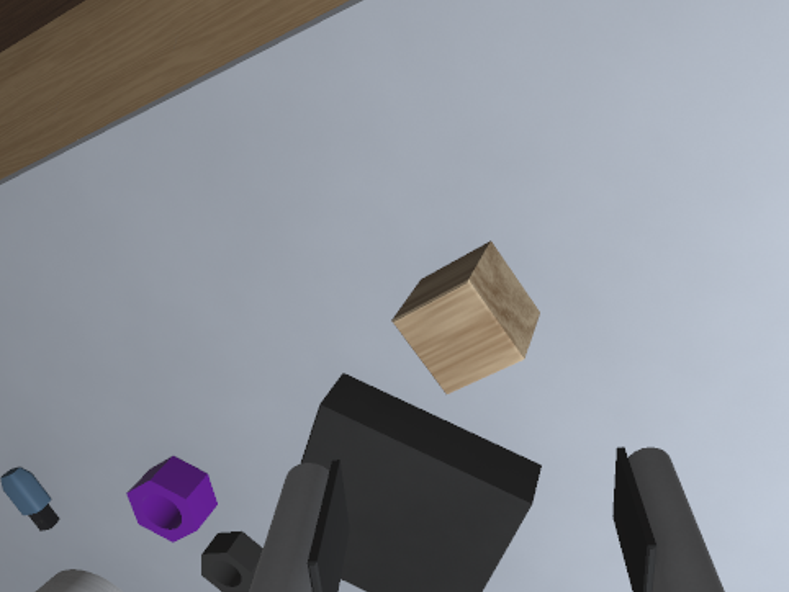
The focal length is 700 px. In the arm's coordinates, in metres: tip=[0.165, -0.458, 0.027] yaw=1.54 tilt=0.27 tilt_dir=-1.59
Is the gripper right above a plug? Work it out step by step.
Plug: pixel (30, 497)
Where the gripper would land: (545, 296)
Error right in the picture ~ -0.261 m
Error up in the picture ~ -0.136 m
Picture right, in the arm's axes = (cos(yaw), sin(yaw)) = (cos(1.54), sin(1.54)) = (0.031, 1.000)
Picture up, in the arm's axes = (-sin(yaw), cos(yaw)) = (-1.000, 0.031)
Move = error right * picture right + error up * picture up = -0.261 * (0.031, 1.000) + (-0.136) * (-1.000, 0.031) = (0.128, -0.265) m
Goal = tip + move = (0.165, -0.458) + (0.128, -0.265) = (0.293, -0.723) m
Length of the move = sqrt(0.128**2 + (-0.265)**2) = 0.294 m
Lined up (within 0.02 m)? 0.294 >= 0.02, so no
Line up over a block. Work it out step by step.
Block: pixel (468, 319)
Where the gripper would land: (545, 296)
Error right in the picture ~ -0.020 m
Error up in the picture ~ 0.006 m, ignoring height (the point only appears below the landing spot because of the viewpoint)
Picture right, in the arm's axes = (cos(yaw), sin(yaw)) = (cos(1.54), sin(1.54)) = (0.031, 1.000)
Picture up, in the arm's axes = (-sin(yaw), cos(yaw)) = (-1.000, 0.031)
Move = error right * picture right + error up * picture up = -0.020 * (0.031, 1.000) + 0.006 * (-1.000, 0.031) = (-0.007, -0.020) m
Goal = tip + move = (0.165, -0.458) + (-0.007, -0.020) = (0.158, -0.478) m
Length of the move = sqrt((-0.007)**2 + (-0.020)**2) = 0.021 m
Lined up to begin with (within 0.02 m)? 0.021 >= 0.02, so no
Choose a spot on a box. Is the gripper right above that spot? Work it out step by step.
Box: pixel (419, 501)
Where the gripper would land: (545, 296)
Error right in the picture ~ -0.045 m
Error up in the picture ~ -0.082 m
Picture right, in the arm's axes = (cos(yaw), sin(yaw)) = (cos(1.54), sin(1.54)) = (0.031, 1.000)
Picture up, in the arm's axes = (-sin(yaw), cos(yaw)) = (-1.000, 0.031)
Move = error right * picture right + error up * picture up = -0.045 * (0.031, 1.000) + (-0.082) * (-1.000, 0.031) = (0.081, -0.048) m
Goal = tip + move = (0.165, -0.458) + (0.081, -0.048) = (0.246, -0.506) m
Length of the move = sqrt(0.081**2 + (-0.048)**2) = 0.094 m
Lined up (within 0.02 m)? 0.094 >= 0.02, so no
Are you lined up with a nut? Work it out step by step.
Nut: pixel (179, 489)
Where the gripper would land: (545, 296)
Error right in the picture ~ -0.164 m
Error up in the picture ~ -0.107 m
Picture right, in the arm's axes = (cos(yaw), sin(yaw)) = (cos(1.54), sin(1.54)) = (0.031, 1.000)
Picture up, in the arm's axes = (-sin(yaw), cos(yaw)) = (-1.000, 0.031)
Move = error right * picture right + error up * picture up = -0.164 * (0.031, 1.000) + (-0.107) * (-1.000, 0.031) = (0.102, -0.167) m
Goal = tip + move = (0.165, -0.458) + (0.102, -0.167) = (0.267, -0.625) m
Length of the move = sqrt(0.102**2 + (-0.167)**2) = 0.196 m
Lined up (within 0.02 m)? 0.196 >= 0.02, so no
